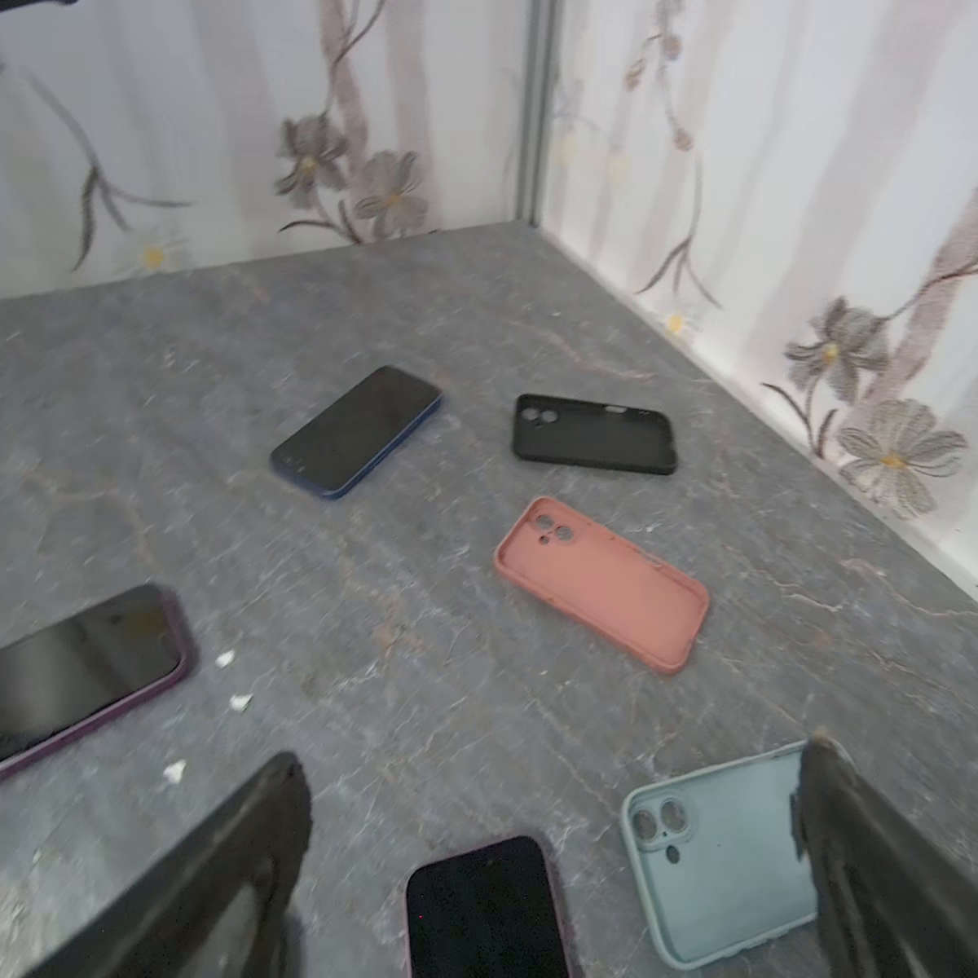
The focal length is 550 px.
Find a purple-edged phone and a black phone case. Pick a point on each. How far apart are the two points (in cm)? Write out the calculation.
Purple-edged phone: at (482, 908), depth ≈ 26.6 cm
Black phone case: at (574, 433), depth ≈ 50.9 cm
Difference across the image ≈ 23.6 cm
Depth difference = 50.9 − 26.6 = 24.3 cm
Distance = √(difference across the image² + depth difference²) = √(23.6² + 24.3²) = 33.9 cm
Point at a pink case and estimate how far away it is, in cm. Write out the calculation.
Location: (563, 558)
Edges: (513, 525), (694, 637)
Size in pixels = √((694 − 513)² + (637 − 525)²) = 213 px
Real size ≈ 15.1 cm
Depth = focal length × real size / size in pixels = 550 × 15.1 / 213 = 39.0 cm
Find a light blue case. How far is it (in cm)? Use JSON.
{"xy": [726, 887], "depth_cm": 29.0}
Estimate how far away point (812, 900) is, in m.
0.291
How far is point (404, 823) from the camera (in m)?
0.291
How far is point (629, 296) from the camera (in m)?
0.737
